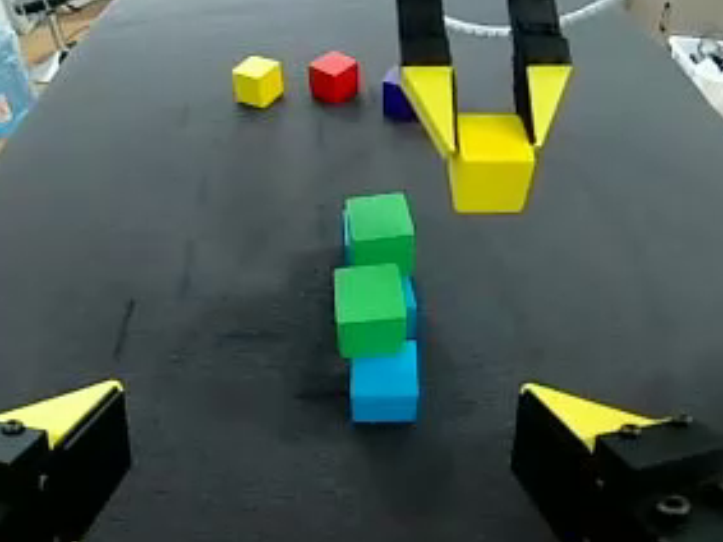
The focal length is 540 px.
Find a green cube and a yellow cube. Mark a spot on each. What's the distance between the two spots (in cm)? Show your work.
Green cube: at (371, 300), depth: about 23.2 cm
Yellow cube: at (489, 172), depth: about 21.0 cm
Gap in the image plane: about 7.2 cm
Depth gap = 23.2 - 21.0 = 2.2 cm
Total distance = sqrt(gap in the image plane^2 + depth gap^2) = sqrt(7.2^2 + 2.2^2) = 7.5 cm
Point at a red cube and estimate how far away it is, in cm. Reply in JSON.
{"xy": [335, 75], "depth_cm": 43.0}
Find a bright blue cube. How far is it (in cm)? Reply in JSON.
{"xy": [381, 377], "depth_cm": 23.3}
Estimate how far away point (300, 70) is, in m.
0.498
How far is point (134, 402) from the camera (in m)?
0.263
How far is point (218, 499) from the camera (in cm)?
22.3
